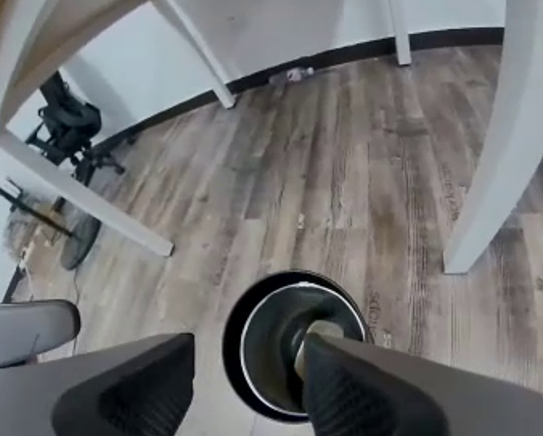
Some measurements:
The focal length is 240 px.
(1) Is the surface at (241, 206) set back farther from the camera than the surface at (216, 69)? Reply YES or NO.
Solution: NO
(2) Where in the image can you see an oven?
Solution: This image doesn't seem to have an oven in it.
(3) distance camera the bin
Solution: The bin sits 382 millimeters from the camera.
